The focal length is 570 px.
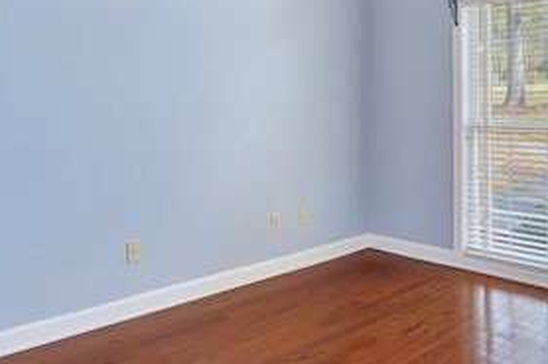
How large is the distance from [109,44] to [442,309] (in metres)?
2.28

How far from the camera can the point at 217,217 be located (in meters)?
3.60

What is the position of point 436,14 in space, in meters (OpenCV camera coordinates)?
(1.13, -1.17, 3.74)

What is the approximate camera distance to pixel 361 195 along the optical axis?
14.4 feet

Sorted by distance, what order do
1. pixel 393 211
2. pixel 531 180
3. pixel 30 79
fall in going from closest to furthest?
pixel 30 79 < pixel 531 180 < pixel 393 211

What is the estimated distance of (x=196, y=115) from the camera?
11.2 ft

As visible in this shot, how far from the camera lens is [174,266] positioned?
3.46 metres

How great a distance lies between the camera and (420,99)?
394 cm

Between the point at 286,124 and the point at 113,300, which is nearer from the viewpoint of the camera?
the point at 113,300

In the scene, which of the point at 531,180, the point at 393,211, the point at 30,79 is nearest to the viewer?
the point at 30,79

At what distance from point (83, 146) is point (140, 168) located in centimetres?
33

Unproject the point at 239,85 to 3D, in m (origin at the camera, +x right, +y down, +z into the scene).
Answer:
(-0.20, -0.61, 3.58)

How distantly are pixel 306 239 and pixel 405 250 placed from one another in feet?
2.46

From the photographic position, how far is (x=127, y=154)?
319 centimetres

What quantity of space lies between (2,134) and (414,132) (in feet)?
8.36

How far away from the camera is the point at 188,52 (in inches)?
131

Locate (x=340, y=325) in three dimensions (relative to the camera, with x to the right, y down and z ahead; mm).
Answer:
(360, 726, 3072)

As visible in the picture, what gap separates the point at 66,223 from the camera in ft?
10.0

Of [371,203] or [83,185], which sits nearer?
[83,185]

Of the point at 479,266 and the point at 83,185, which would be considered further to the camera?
the point at 479,266

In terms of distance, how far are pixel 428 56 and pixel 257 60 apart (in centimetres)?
121

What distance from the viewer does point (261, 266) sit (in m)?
3.84

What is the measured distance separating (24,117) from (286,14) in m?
1.72
